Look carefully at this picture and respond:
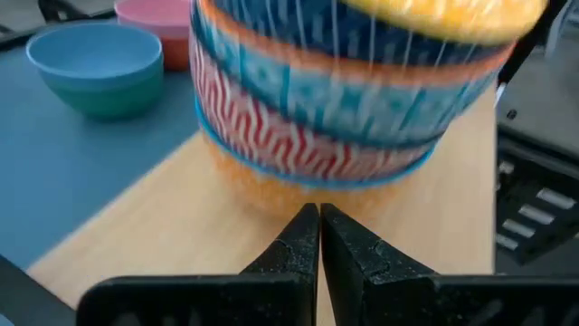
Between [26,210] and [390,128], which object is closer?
[390,128]

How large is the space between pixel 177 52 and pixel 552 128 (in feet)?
7.99

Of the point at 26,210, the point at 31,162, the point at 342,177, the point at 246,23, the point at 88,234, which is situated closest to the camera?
the point at 246,23

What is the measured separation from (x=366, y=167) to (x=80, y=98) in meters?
0.38

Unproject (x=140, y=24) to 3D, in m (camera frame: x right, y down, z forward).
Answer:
(-0.228, -0.212, 0.437)

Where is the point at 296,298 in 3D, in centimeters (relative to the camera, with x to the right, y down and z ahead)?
(0.0, 1.6, 3.5)

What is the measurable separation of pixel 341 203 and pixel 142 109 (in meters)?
0.38

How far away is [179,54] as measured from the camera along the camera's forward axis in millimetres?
484

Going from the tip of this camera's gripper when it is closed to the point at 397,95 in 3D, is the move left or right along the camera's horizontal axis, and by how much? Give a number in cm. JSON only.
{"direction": "right", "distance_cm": 2.0}

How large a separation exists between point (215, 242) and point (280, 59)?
9.7 cm

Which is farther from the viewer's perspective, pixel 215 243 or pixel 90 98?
pixel 90 98

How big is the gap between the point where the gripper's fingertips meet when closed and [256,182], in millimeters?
32

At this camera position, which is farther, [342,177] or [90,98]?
[90,98]

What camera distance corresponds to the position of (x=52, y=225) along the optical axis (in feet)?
0.97

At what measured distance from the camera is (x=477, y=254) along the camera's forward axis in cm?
15.4

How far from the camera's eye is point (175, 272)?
13.0cm

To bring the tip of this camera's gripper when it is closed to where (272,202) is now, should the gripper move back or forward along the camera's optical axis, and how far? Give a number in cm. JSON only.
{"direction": "forward", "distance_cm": 2.2}

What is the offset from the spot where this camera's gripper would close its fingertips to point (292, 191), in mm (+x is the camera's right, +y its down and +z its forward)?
(-10, -9, 12)

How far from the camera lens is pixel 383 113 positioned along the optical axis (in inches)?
3.48

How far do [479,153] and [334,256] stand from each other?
0.19 metres

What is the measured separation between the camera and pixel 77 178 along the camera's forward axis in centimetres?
34.1

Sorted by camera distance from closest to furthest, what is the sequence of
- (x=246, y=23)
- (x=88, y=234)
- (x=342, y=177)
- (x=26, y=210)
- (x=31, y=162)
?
(x=246, y=23) → (x=342, y=177) → (x=88, y=234) → (x=26, y=210) → (x=31, y=162)

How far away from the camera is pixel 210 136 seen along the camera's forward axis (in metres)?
0.12

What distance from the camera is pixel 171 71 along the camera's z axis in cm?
51.9

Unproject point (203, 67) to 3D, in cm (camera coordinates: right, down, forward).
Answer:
(-3.1, -3.4, 10.1)

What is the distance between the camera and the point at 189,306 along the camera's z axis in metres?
0.04

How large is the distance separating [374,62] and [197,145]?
0.14m
